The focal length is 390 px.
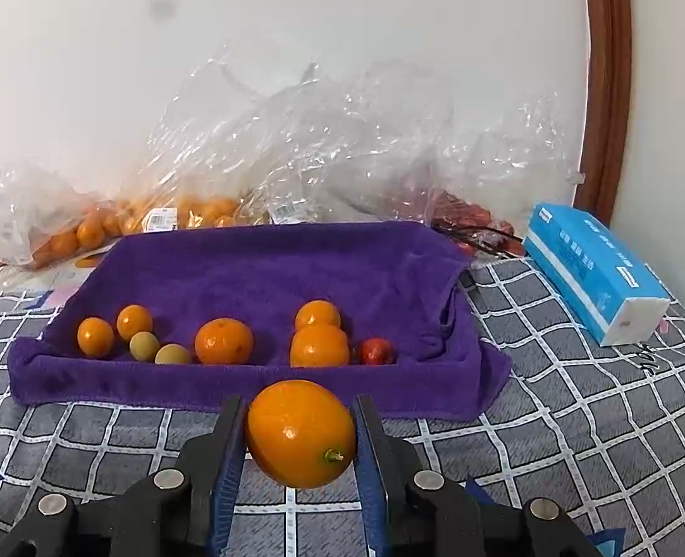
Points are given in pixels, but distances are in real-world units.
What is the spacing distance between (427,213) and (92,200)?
438 millimetres

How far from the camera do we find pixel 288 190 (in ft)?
1.380

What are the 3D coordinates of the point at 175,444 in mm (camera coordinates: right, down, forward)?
(-105, 105, 215)

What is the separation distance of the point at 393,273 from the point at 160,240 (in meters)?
0.247

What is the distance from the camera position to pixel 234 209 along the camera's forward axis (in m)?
0.464

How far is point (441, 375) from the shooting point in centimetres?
22.9

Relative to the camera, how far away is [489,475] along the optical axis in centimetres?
19.6

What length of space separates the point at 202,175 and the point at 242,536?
40.5 cm

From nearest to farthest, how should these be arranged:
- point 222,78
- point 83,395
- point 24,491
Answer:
point 24,491, point 83,395, point 222,78

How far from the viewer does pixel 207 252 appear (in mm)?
394

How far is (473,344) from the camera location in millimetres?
249

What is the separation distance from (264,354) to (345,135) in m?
0.239

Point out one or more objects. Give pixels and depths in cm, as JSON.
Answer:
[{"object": "smooth oval orange", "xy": [300, 433], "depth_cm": 9.4}, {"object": "blue tissue pack", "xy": [594, 269], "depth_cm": 28.8}, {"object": "purple towel", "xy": [279, 269], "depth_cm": 38.5}]

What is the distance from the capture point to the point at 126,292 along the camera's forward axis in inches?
13.42

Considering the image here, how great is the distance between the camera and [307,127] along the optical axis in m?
0.410

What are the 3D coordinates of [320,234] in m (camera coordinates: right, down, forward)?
(-0.022, -0.045, 0.399)

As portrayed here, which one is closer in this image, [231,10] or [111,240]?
[231,10]

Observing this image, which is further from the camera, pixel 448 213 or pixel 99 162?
pixel 99 162
